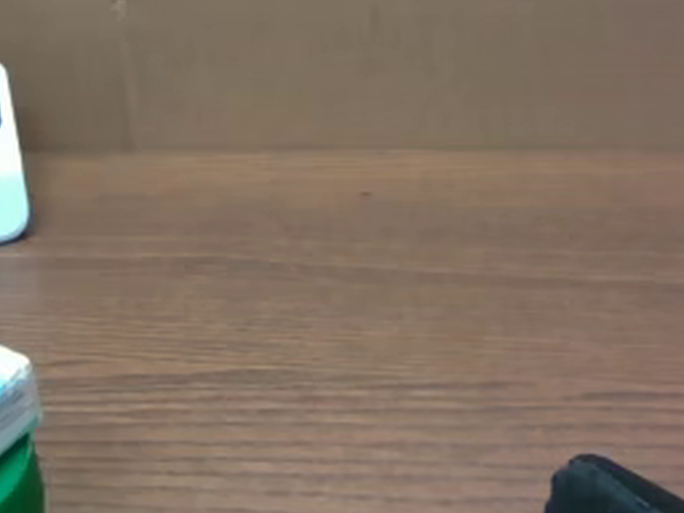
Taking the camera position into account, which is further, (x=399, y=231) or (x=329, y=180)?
(x=329, y=180)

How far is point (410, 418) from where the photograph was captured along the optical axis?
390mm

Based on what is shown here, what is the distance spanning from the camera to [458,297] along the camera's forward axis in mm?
472

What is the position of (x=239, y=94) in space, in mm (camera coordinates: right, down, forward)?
(-73, -115, 615)

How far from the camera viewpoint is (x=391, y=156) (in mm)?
621

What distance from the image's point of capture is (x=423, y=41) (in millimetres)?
593

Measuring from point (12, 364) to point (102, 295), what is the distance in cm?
23.1

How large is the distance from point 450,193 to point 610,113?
128 mm

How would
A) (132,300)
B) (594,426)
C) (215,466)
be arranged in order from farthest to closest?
1. (132,300)
2. (594,426)
3. (215,466)

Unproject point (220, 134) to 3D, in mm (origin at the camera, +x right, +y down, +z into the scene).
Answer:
(-89, -89, 632)

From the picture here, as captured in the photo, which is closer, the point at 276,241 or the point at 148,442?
the point at 148,442

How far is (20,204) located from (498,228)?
0.28 m

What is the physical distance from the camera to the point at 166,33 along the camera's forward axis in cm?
59.2

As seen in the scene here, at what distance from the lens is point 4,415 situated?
0.767 ft

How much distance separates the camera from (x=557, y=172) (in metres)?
0.60

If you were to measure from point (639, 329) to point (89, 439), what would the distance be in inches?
10.23

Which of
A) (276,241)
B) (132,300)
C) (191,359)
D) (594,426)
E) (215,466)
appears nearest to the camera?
(215,466)

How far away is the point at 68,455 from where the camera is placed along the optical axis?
0.36 m

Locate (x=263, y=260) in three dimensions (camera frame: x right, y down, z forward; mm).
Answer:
(-46, 2, 500)

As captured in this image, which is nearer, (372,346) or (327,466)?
(327,466)

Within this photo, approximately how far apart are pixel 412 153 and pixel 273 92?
0.10 metres

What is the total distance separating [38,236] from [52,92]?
0.15 m

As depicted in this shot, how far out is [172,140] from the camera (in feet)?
2.08
